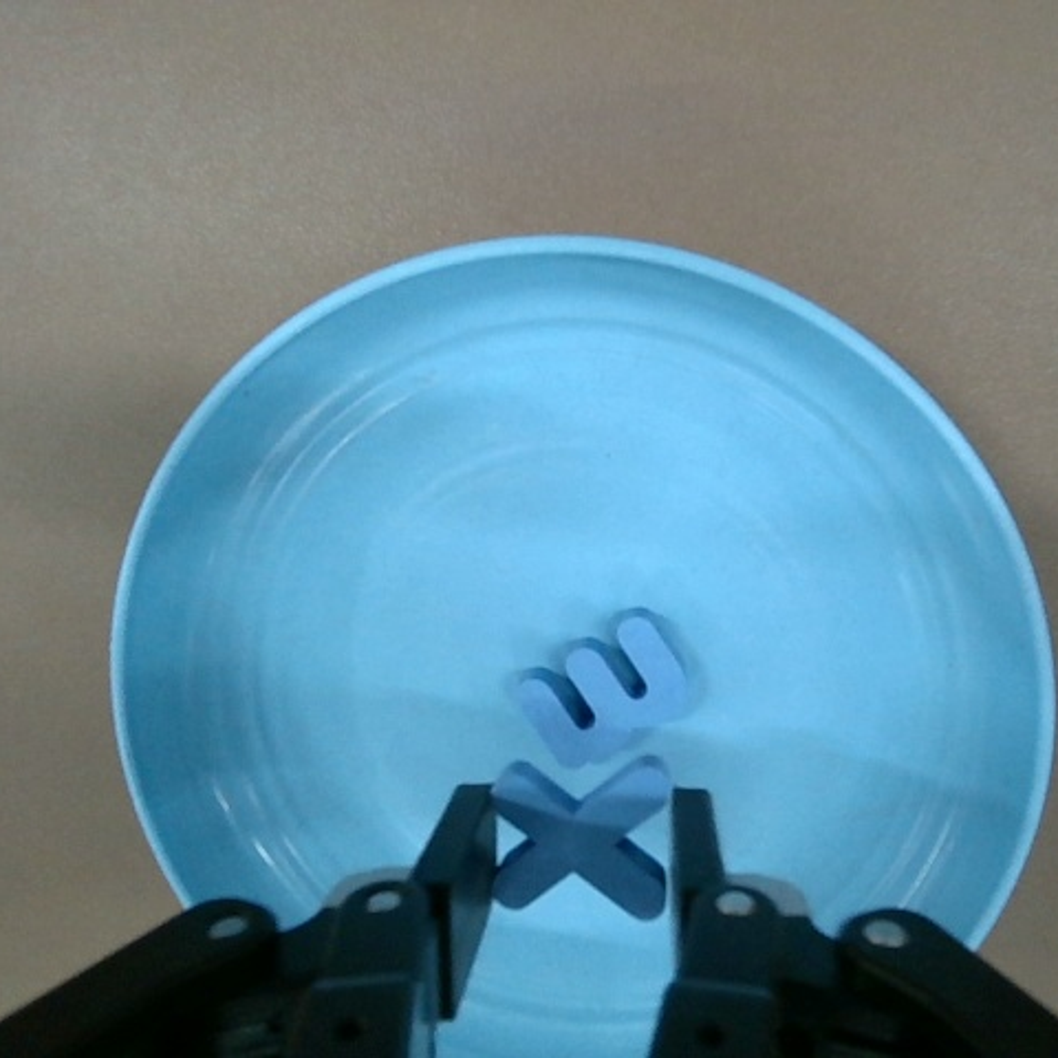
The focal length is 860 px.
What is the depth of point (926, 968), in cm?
10.2
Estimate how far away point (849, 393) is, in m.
0.166
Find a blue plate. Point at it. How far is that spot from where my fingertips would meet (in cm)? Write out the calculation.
Where the fingertips would meet: pixel (581, 861), depth ≈ 16.4 cm
Blue plate: pixel (512, 441), depth ≈ 18.5 cm
Forward = object depth - fingertip depth = 18.5 - 16.4 = 2.1 cm
Right of the fingertips ≈ -1.6 cm
Down from the fingertips ≈ -8.3 cm
Total distance = √(forward² + right² + down²) = √(2.1² + (-1.6)² + (-8.3)²) = 8.7 cm
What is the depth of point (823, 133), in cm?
17.5
